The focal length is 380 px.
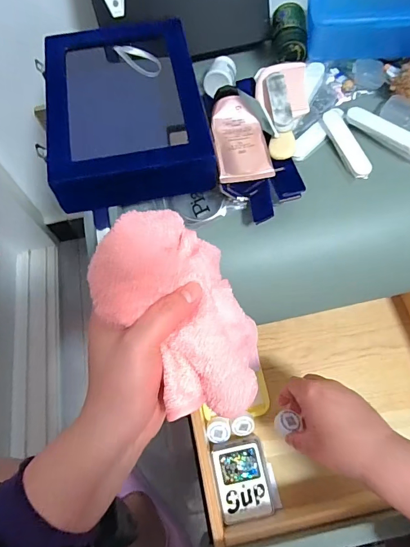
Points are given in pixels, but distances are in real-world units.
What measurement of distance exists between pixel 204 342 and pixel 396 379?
0.361 meters

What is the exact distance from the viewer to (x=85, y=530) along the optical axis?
9.85 inches

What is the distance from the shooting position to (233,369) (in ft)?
0.884

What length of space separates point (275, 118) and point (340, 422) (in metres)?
0.298

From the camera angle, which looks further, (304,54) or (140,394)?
(304,54)

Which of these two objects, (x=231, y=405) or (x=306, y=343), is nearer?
(x=231, y=405)

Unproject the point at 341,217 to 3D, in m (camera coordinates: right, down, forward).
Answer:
(0.149, -0.061, 0.414)

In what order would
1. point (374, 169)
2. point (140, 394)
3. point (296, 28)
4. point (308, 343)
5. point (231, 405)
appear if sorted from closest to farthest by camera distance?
point (140, 394), point (231, 405), point (374, 169), point (296, 28), point (308, 343)

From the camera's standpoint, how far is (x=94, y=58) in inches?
16.80

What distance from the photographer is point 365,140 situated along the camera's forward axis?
409mm

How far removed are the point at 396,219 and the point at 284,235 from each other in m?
0.128

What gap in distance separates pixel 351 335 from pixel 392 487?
0.810 ft

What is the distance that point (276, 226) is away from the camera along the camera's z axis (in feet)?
1.313

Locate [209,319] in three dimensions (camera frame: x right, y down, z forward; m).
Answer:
(0.003, 0.032, 0.263)

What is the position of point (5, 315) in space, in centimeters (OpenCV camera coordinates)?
(-42.5, 9.0, 80.8)

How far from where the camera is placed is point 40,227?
2.808 feet

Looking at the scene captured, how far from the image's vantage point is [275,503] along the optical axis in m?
0.436

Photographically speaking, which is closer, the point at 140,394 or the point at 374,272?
the point at 140,394

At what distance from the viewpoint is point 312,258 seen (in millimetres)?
414

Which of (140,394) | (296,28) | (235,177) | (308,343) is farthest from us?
(308,343)

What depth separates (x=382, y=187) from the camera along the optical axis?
1.344 ft

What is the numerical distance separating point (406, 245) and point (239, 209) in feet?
0.641

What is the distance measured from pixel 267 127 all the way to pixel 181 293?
21.4 cm
